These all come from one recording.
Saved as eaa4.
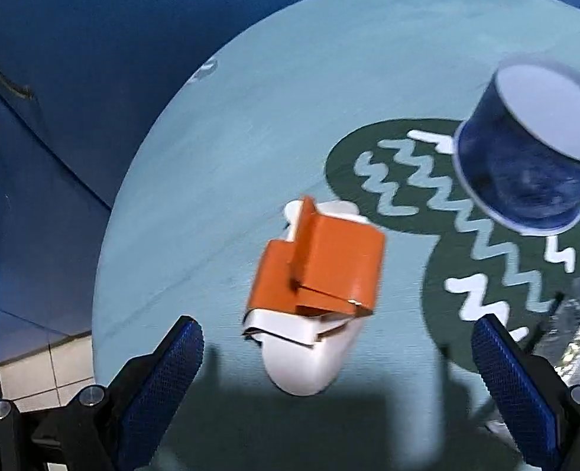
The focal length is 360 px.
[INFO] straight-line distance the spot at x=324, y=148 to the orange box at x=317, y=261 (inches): 3.2
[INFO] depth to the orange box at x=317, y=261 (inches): 5.1
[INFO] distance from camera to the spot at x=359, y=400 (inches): 5.3
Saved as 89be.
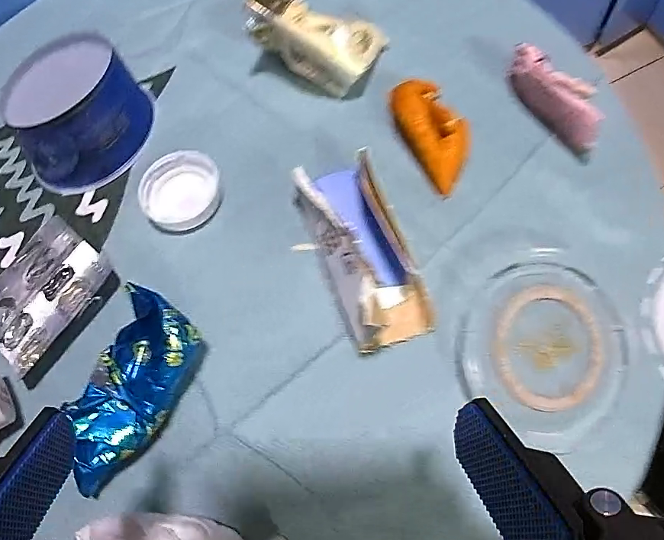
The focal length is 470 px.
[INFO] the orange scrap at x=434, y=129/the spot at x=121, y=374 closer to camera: spot at x=121, y=374
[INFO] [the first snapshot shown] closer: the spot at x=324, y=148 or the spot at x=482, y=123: spot at x=482, y=123
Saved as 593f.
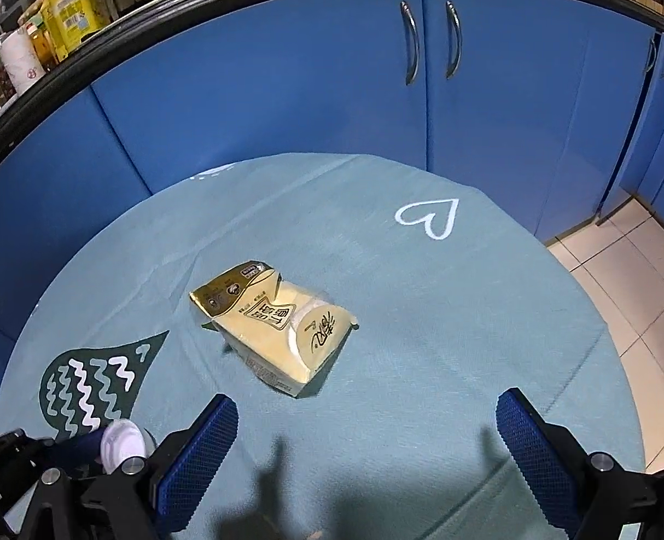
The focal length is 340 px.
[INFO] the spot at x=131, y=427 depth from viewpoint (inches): 6.3
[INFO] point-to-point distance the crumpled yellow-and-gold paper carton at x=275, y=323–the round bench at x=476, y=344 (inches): 4.2
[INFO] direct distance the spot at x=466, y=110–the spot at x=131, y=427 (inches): 21.4
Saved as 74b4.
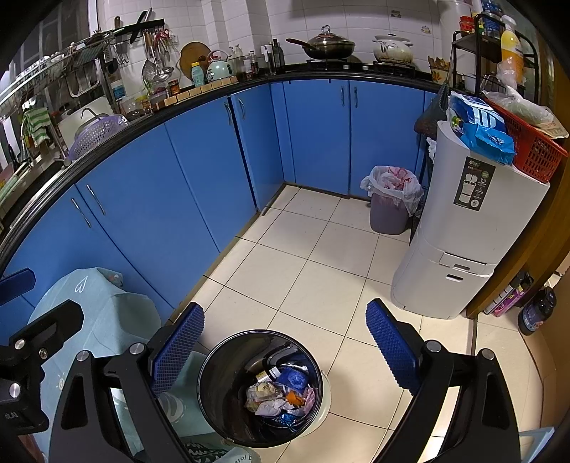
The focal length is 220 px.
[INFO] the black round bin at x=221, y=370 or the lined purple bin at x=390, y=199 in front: black round bin
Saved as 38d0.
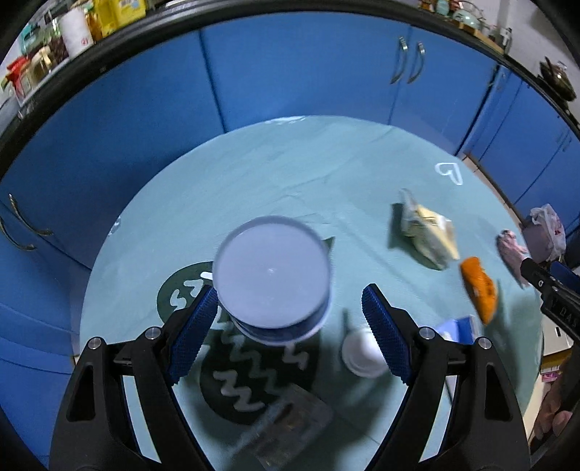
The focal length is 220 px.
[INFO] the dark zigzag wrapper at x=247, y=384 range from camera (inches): 5.4
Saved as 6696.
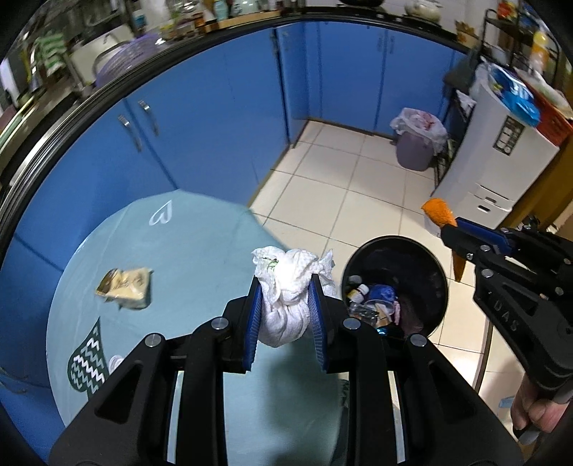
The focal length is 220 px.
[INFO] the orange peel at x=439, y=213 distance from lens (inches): 5.7
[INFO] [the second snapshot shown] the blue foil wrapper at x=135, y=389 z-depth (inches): 6.6
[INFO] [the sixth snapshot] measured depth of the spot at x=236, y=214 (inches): 11.8
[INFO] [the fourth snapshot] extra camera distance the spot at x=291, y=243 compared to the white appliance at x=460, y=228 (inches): 27.9
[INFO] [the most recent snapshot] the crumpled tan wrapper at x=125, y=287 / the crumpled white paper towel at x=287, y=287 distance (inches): 9.4
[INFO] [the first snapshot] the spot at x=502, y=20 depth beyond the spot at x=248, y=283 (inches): 2.4
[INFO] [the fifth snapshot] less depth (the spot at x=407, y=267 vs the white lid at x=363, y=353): white lid at x=363, y=353
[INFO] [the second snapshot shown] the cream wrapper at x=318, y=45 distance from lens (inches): 8.9
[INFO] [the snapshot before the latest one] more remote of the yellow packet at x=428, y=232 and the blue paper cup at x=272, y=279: yellow packet
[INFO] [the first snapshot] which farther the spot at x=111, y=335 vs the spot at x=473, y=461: spot at x=111, y=335
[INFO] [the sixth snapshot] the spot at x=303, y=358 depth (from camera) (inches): 7.6
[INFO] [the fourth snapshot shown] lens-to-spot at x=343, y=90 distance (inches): 34.4
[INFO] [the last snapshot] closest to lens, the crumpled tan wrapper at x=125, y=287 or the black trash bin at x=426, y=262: crumpled tan wrapper
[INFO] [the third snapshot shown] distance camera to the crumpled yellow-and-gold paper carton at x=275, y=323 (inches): 6.6
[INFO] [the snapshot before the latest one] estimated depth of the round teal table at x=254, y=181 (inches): 9.1
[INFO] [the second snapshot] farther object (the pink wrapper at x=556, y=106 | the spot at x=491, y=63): spot at x=491, y=63
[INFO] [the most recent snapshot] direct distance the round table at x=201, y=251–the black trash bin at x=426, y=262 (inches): 16.8
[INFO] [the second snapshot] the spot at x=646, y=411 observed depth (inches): 7.2
